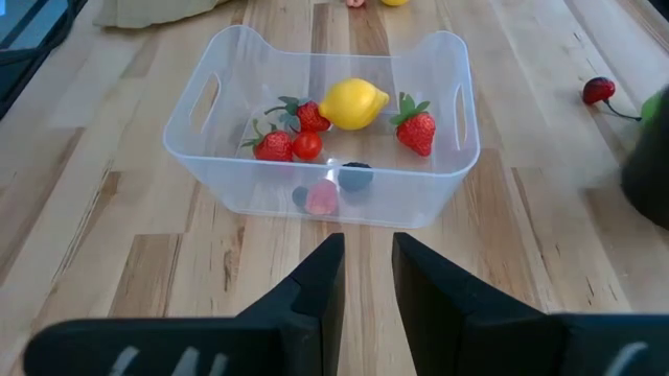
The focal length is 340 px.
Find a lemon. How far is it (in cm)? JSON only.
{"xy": [353, 104], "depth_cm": 27.6}
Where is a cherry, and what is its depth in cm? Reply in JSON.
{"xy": [597, 91], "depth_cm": 31.6}
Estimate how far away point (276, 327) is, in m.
0.036
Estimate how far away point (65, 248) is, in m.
0.262
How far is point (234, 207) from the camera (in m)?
0.266
